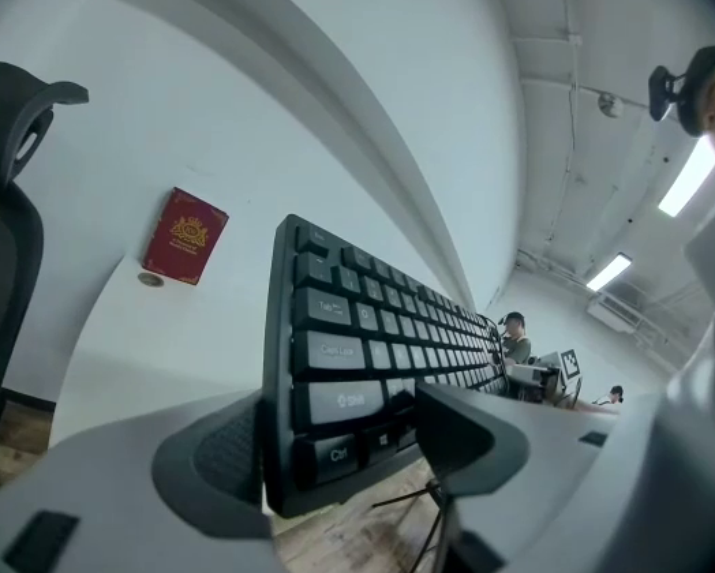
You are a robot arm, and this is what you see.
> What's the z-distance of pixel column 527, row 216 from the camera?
Around 91.2 in
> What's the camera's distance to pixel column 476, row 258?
Around 60.5 in
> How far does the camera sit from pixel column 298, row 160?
Around 21.3 in
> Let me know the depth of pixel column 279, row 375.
Around 3.4 in
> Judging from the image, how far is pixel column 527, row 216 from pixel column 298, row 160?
Around 122.6 in
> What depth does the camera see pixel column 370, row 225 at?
Around 34.1 in
